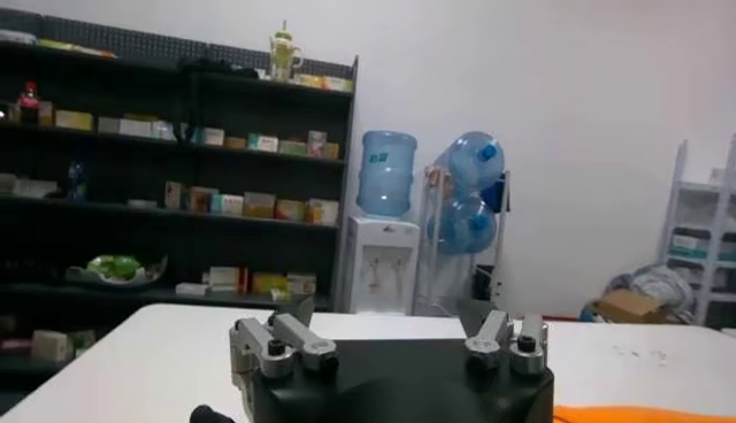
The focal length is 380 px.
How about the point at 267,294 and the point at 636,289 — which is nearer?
the point at 267,294

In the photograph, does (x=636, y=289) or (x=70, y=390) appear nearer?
(x=70, y=390)

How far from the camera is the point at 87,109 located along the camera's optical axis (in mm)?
1769

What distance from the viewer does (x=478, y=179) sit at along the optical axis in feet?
5.749

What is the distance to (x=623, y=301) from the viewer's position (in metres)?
2.183

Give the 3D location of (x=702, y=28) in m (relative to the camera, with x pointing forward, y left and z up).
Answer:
(2.351, -2.074, 1.170)

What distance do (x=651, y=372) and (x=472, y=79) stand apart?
1847 mm

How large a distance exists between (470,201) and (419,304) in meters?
0.659

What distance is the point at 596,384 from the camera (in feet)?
1.752

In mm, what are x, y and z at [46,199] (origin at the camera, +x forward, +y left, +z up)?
(1575, 1370, 65)

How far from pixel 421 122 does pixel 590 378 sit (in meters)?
1.729

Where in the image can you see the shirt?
(644, 414)

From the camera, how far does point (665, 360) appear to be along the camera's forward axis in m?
0.648

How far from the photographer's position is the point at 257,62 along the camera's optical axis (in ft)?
6.251

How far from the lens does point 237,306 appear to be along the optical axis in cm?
172.1

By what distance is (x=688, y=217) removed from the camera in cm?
243.4

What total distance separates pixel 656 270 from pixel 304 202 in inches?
86.66

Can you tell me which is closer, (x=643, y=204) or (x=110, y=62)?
(x=110, y=62)
